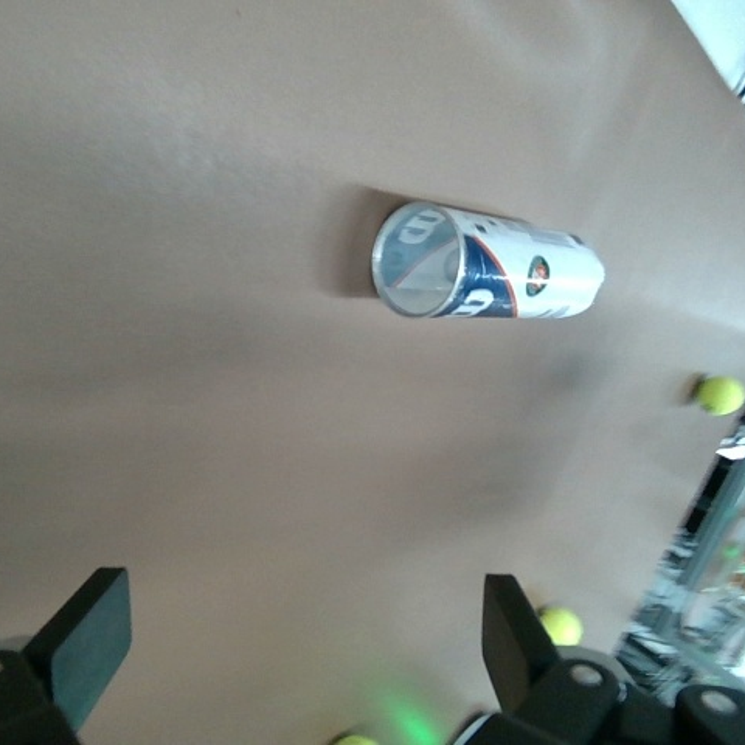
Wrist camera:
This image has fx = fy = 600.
Check whether the width of the can is under 100 millimeters. Answer: yep
